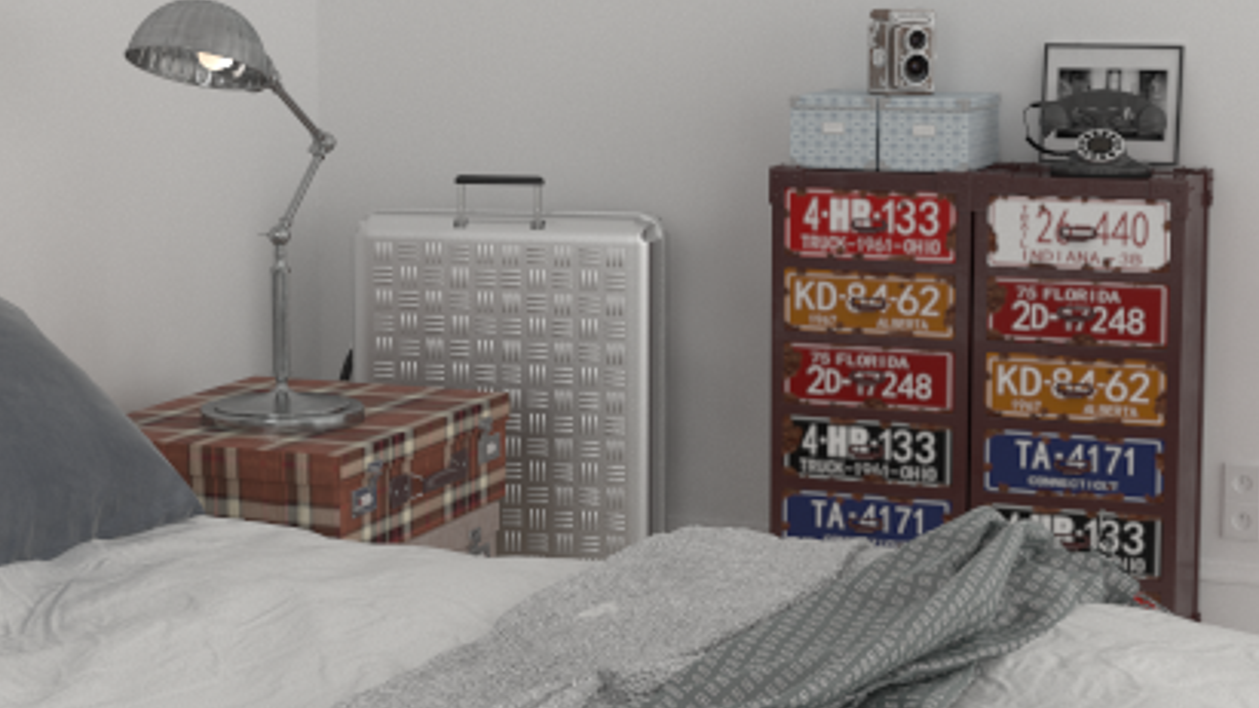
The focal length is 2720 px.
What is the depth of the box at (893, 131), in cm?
497.3
